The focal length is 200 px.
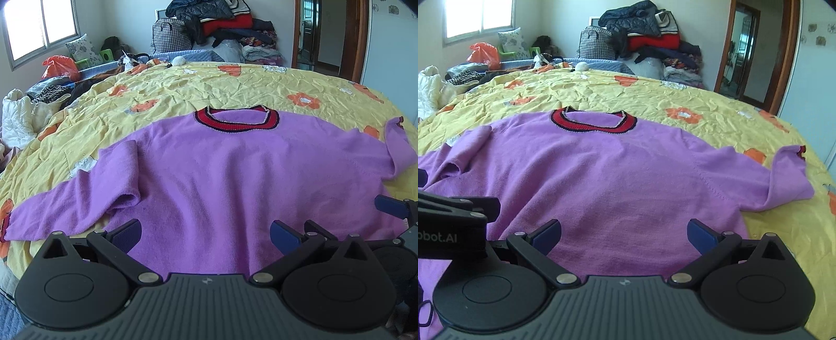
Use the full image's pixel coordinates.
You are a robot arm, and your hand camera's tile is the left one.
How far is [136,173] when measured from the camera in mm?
262

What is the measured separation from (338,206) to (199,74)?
607 millimetres

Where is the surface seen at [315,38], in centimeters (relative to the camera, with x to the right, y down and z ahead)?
(222.7, -281.8, 277.3)

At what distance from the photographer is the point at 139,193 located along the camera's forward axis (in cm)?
23.7

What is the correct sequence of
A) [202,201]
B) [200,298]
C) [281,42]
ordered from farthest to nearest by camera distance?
1. [281,42]
2. [202,201]
3. [200,298]

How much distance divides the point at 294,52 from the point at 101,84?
240.1 cm

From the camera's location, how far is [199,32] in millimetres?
1590

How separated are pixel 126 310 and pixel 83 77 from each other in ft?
5.346

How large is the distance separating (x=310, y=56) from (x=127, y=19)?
352.7cm

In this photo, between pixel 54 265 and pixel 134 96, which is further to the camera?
pixel 134 96

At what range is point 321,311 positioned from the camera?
1.53 inches

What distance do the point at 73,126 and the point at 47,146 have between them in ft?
0.304

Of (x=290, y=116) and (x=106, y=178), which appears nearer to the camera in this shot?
(x=106, y=178)

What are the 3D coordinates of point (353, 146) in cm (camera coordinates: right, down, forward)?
(29.2, -5.7, 30.2)

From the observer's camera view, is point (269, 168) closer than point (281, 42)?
Yes

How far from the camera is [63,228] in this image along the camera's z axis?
0.735 feet

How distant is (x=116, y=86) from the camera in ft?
1.937

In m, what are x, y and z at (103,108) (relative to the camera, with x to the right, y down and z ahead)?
(-0.295, -0.195, 0.482)

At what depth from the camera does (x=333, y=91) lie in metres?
0.519

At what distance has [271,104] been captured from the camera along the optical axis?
44.6 centimetres

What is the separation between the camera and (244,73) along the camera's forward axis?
2.055 feet

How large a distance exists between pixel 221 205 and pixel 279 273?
7.02 inches

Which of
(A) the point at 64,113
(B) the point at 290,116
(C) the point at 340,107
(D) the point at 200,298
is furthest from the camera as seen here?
(A) the point at 64,113
